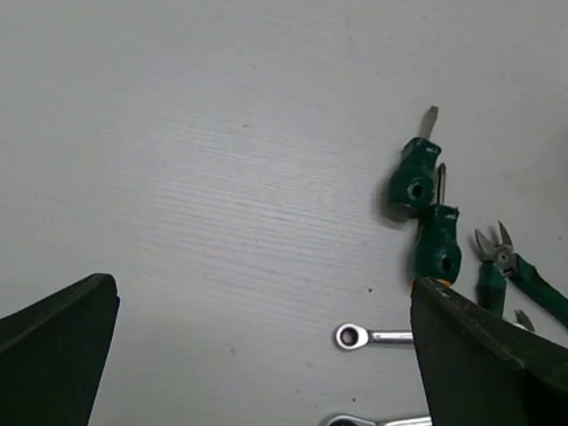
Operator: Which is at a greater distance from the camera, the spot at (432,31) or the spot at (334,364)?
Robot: spot at (432,31)
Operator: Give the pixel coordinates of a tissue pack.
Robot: Tissue pack not found.
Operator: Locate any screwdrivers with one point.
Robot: (427,207)
